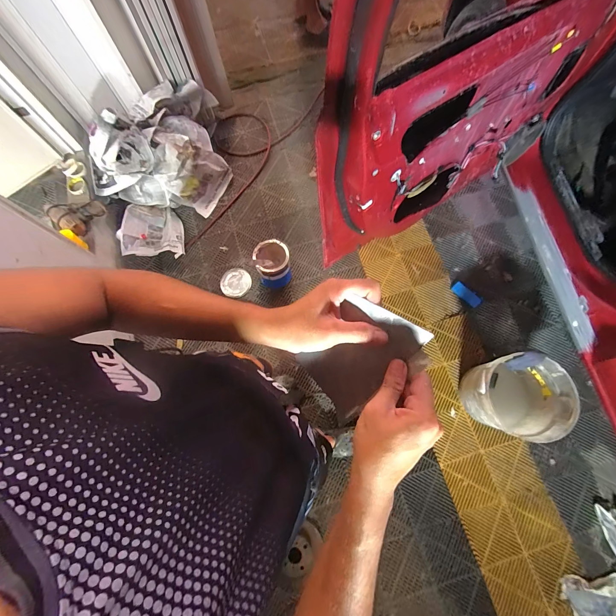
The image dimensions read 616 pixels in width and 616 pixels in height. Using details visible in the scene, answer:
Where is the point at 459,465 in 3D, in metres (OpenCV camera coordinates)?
(0.621, 0.643, 1.213)

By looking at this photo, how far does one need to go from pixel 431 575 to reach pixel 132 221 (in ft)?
6.446

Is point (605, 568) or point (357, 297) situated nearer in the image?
point (357, 297)

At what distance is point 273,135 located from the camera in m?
1.654

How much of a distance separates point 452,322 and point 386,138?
3.352 ft

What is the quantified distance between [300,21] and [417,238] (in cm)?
143.3

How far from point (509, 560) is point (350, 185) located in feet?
4.869

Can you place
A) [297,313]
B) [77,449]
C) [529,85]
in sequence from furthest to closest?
[529,85] → [297,313] → [77,449]

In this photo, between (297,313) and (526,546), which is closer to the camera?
(297,313)

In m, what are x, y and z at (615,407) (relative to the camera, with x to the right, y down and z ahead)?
(0.989, 0.319, 0.958)

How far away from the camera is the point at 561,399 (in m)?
1.073

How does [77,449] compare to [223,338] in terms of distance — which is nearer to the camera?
[77,449]

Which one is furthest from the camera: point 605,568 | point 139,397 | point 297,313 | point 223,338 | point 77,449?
point 605,568

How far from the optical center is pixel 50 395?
202 millimetres

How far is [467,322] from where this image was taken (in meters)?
1.385

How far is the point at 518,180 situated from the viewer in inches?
50.39

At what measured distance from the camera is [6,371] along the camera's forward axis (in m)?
0.192

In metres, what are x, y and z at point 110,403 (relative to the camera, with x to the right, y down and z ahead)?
(-0.156, 0.076, 0.236)

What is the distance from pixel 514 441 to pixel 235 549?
4.626 feet

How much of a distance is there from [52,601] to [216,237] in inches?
59.78

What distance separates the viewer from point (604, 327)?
3.340ft

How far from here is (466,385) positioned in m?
1.335

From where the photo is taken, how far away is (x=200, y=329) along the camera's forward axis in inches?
14.55
